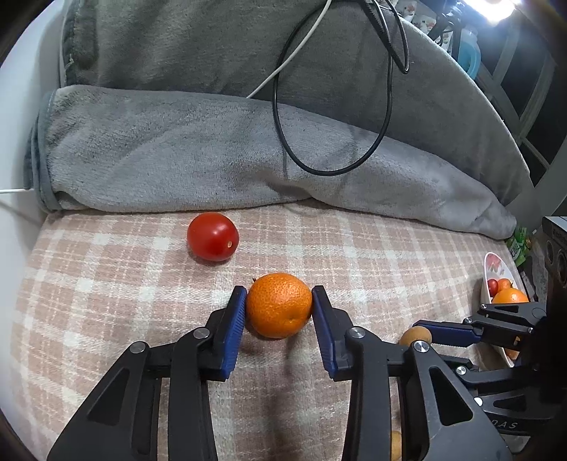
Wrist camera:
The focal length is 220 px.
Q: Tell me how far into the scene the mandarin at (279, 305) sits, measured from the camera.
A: The depth of the mandarin at (279, 305) is 0.101m.
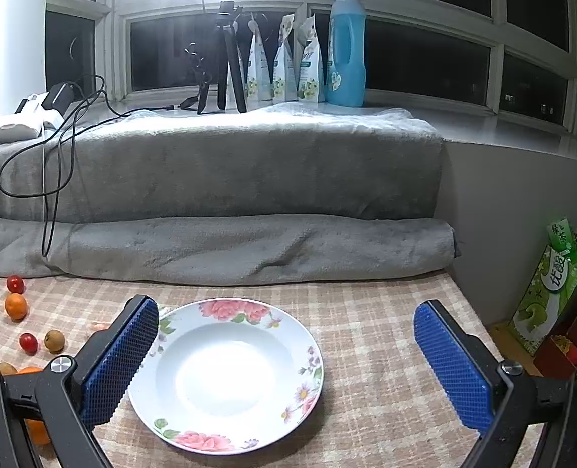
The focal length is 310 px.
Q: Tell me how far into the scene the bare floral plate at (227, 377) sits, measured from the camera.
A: The depth of the bare floral plate at (227, 377) is 0.271m.
